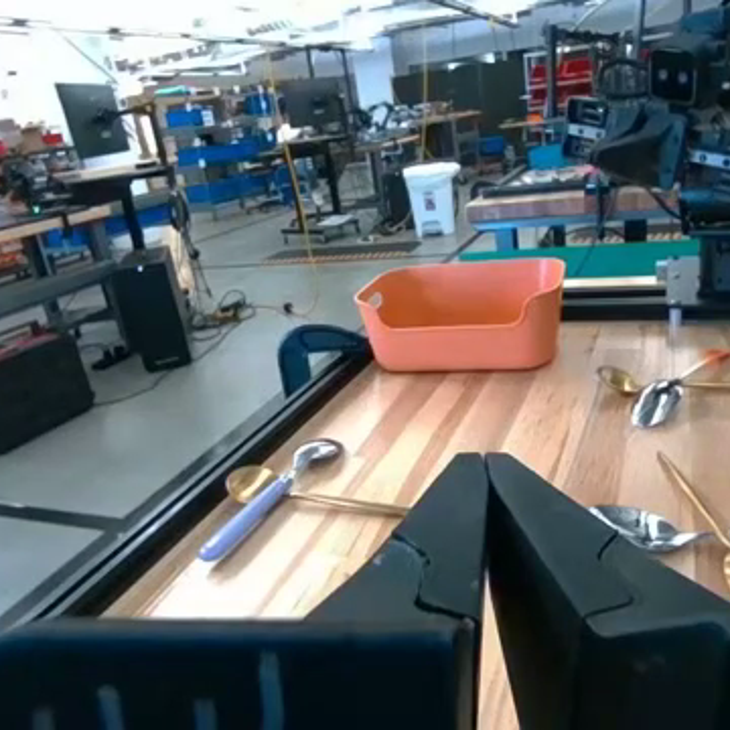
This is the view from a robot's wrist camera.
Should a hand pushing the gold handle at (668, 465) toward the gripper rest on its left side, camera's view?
no
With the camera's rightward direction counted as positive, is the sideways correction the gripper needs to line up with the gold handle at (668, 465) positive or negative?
positive
